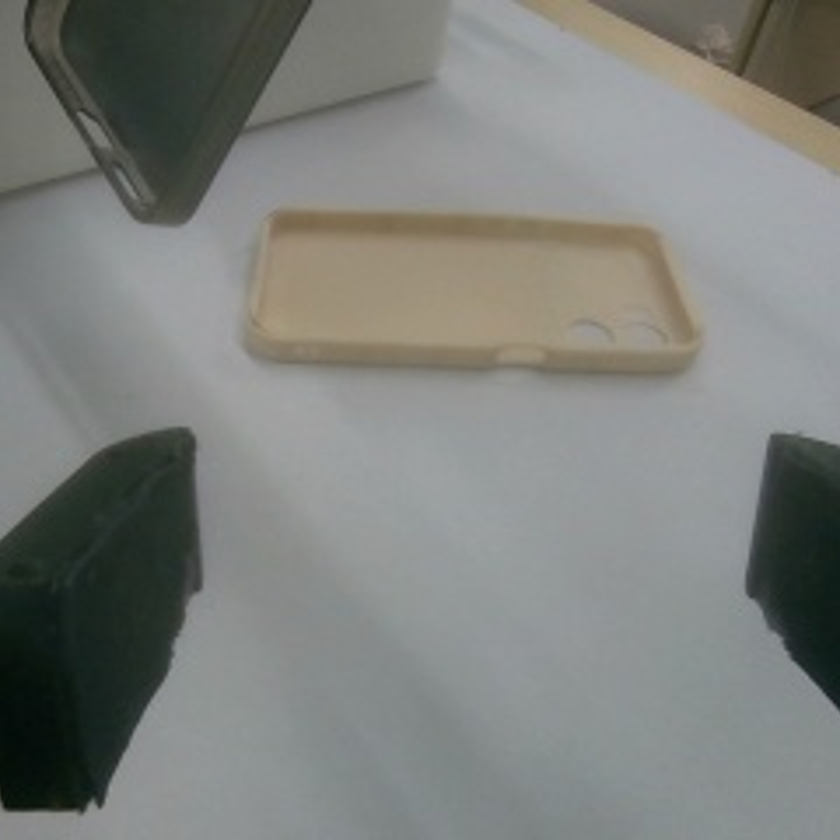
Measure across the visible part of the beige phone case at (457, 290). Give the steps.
True size ≈ 16.9 cm
Endpoints: (254, 283), (688, 298)
Size in pixels = sqrt((688 - 254)^2 + (298 - 283)^2) = 434 px
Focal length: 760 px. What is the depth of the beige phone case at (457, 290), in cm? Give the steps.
Depth = focal length * true size / size in pixels = 760 * 16.9 / 434 = 29.6 cm
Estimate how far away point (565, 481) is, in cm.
24.4
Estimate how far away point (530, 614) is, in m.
0.212
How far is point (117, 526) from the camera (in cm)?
7.4
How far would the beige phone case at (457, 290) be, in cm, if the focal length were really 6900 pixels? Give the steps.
Depth = focal length * true size / size in pixels = 6900 * 16.9 / 434 = 268.7 cm
